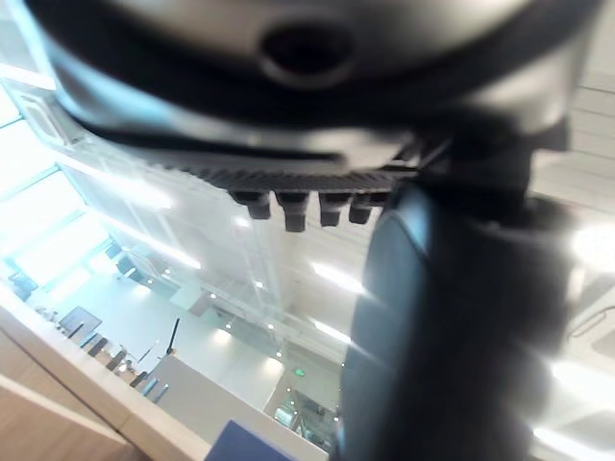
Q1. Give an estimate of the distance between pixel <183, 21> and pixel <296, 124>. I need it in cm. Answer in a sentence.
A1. Pixel <183, 21> and pixel <296, 124> sit about 2.2cm from each other.

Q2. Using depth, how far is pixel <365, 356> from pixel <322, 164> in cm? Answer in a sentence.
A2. Going straight from pixel <365, 356> to pixel <322, 164> covers 4.6cm.

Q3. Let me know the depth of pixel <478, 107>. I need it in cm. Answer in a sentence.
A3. The picture puts pixel <478, 107> at a depth of 4.7cm.

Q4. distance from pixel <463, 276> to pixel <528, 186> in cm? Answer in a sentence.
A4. The distance from pixel <463, 276> to pixel <528, 186> is 2.1cm.

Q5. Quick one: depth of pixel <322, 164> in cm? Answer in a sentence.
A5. Seen from the camera, pixel <322, 164> lies at a depth of 6.0cm.

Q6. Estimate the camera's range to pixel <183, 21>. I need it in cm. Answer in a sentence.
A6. Seen from the camera, pixel <183, 21> lies at a depth of 4.1cm.

